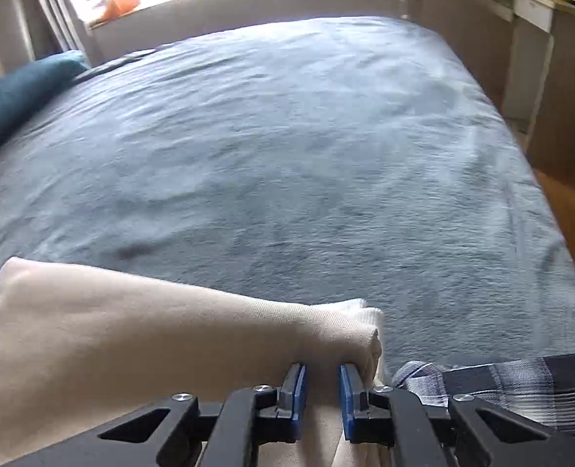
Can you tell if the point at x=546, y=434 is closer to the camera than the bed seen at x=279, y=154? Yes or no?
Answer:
Yes
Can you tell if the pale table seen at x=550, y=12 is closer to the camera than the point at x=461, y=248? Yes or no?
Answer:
No
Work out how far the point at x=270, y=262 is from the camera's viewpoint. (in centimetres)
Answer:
Around 40.6 cm.
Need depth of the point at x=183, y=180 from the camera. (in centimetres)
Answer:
Estimated at 54.1 cm.
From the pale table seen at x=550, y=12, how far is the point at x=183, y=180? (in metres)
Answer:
Estimated: 1.202 m.
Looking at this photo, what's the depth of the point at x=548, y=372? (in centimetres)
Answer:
About 15.6 cm from the camera.
